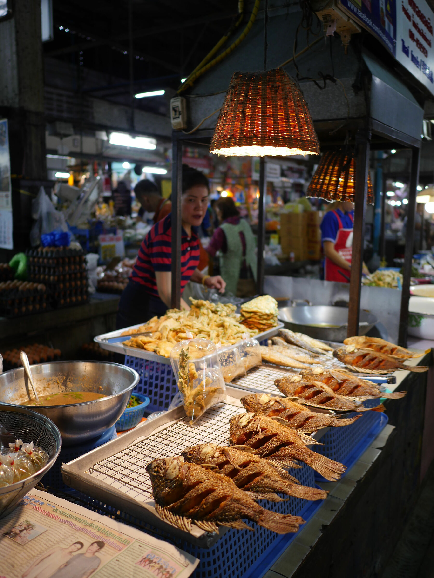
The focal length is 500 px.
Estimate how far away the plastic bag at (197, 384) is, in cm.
128.4
